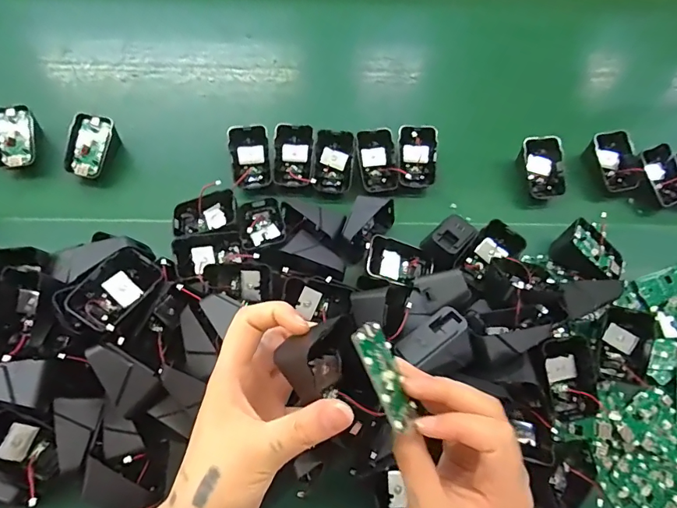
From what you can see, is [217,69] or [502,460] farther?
[217,69]

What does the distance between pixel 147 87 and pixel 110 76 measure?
0.049m

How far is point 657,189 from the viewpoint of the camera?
49.8cm

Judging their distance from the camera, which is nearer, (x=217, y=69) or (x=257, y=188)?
(x=257, y=188)

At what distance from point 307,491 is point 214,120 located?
430mm

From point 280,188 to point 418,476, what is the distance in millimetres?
340

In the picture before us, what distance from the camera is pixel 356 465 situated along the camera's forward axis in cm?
39.0

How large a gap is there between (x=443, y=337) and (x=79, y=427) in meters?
0.313

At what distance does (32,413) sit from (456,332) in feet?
1.152

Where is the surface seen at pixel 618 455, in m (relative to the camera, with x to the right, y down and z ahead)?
(0.260, 0.187, 0.403)

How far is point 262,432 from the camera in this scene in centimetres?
23.3

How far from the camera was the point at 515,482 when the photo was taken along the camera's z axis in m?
0.226

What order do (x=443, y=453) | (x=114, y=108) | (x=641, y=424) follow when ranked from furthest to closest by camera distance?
(x=114, y=108)
(x=641, y=424)
(x=443, y=453)

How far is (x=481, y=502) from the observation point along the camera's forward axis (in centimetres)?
23.9

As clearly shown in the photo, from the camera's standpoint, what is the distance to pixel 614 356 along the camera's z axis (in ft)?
1.381

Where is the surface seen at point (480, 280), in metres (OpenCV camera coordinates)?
(0.146, 0.028, 0.446)

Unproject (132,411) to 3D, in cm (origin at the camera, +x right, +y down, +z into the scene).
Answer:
(-16.9, 12.9, 35.6)

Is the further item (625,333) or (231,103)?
(231,103)

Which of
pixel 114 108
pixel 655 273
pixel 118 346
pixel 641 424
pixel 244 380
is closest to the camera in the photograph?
pixel 244 380

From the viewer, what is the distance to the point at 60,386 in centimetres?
36.3

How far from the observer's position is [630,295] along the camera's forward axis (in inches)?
18.15

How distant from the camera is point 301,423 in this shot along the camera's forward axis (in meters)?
0.223

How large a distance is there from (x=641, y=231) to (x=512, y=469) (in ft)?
1.322
